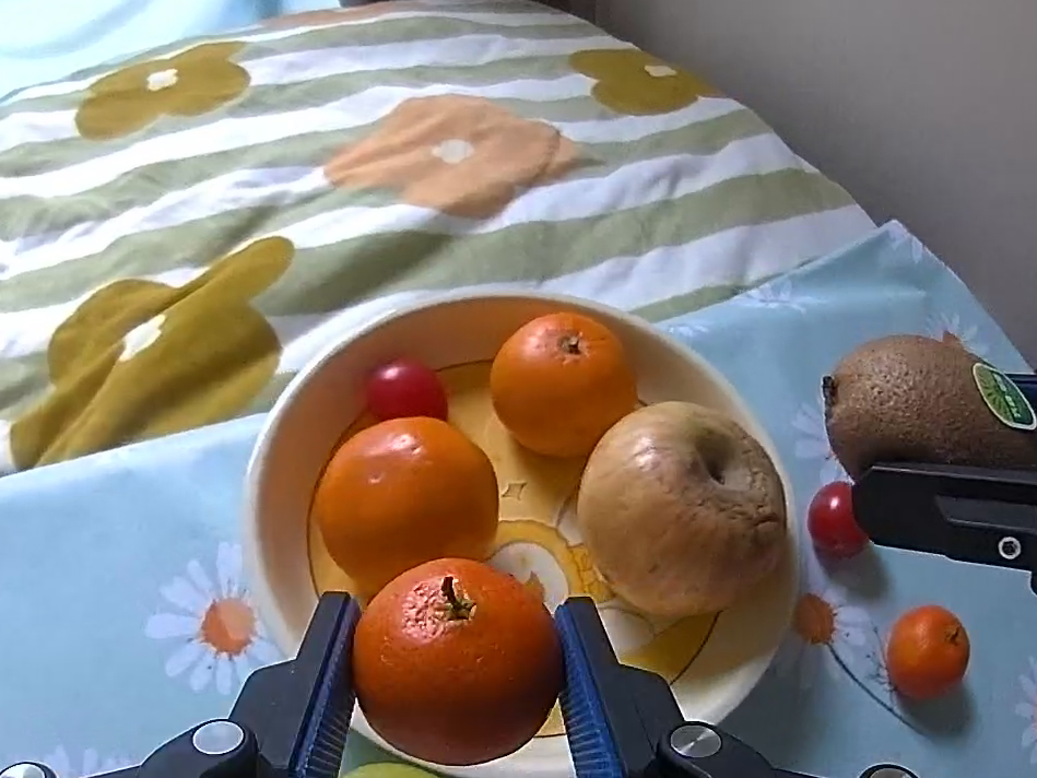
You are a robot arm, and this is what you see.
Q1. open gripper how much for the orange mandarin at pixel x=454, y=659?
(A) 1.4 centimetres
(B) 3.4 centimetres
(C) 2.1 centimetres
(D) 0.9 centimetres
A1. (B) 3.4 centimetres

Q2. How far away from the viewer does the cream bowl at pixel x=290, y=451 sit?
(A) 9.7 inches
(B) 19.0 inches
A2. (A) 9.7 inches

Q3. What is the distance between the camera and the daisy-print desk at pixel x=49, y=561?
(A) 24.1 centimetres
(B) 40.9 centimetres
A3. (A) 24.1 centimetres

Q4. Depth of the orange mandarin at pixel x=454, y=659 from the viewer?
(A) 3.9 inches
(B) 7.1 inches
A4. (A) 3.9 inches

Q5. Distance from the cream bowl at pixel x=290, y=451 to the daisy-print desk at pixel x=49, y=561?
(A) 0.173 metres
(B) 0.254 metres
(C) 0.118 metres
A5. (C) 0.118 metres

